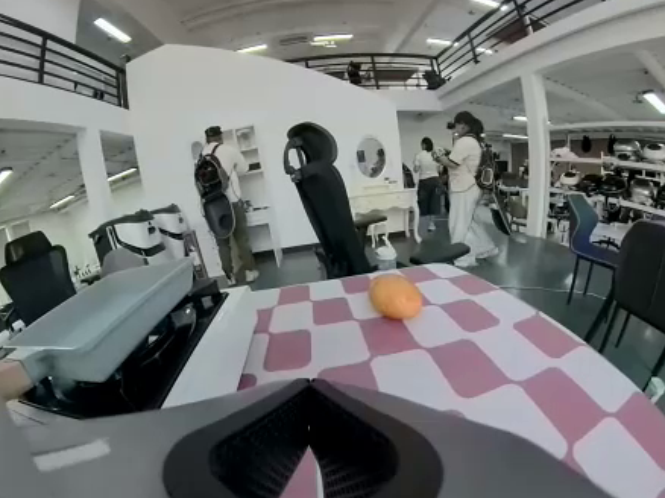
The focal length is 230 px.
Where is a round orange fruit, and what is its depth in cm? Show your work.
Pixel: (397, 296)
Edge pixels: (369, 296), (422, 296)
Size in the image = 422 - 369 = 53 px
True size ≈ 7.6 cm
Depth = focal length * true size / size in the image = 230 * 7.6 / 53 = 33.0 cm
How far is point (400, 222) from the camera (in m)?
3.26
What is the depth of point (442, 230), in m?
3.65
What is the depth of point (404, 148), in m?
4.74
